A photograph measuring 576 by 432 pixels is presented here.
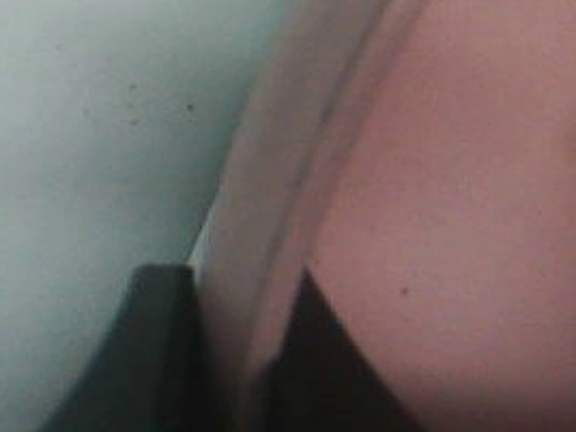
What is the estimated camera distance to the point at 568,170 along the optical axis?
0.135 metres

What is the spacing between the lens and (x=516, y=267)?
0.137m

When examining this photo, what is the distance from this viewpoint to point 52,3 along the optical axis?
0.191 m

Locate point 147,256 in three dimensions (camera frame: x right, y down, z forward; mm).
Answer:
(-29, 8, 224)

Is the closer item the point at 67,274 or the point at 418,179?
the point at 418,179

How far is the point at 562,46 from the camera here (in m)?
0.126

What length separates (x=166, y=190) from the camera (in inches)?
8.65

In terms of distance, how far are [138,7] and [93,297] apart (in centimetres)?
6.1

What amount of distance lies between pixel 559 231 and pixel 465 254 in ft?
0.048

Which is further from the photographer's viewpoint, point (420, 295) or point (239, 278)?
point (420, 295)

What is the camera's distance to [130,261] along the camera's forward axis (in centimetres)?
22.2

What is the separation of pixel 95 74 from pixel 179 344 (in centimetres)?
11.3

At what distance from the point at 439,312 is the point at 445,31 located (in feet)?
0.117

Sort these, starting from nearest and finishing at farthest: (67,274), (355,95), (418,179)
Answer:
(355,95) → (418,179) → (67,274)

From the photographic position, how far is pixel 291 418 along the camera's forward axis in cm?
8.8

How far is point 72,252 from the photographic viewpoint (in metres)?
0.215

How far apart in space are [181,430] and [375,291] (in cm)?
3.7

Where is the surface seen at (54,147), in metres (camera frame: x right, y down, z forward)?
(-0.045, -0.013, 0.203)

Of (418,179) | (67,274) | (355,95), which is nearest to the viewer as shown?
(355,95)

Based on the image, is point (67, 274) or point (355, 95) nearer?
point (355, 95)

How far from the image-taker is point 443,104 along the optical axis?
0.394 feet

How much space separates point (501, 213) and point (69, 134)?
0.100 metres

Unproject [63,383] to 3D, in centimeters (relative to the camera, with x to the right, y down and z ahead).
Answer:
(-4.6, 3.4, 22.5)
